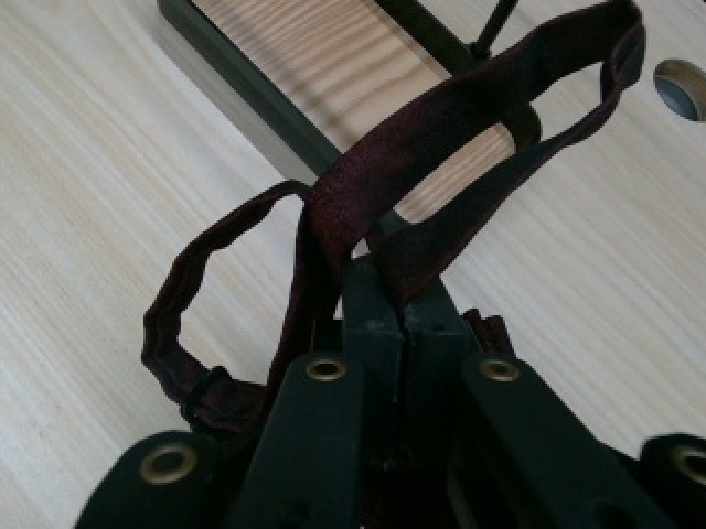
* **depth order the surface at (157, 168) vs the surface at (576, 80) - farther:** The surface at (576, 80).
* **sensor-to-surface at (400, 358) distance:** 8.0 centimeters.
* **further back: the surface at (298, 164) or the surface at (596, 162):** The surface at (596, 162).
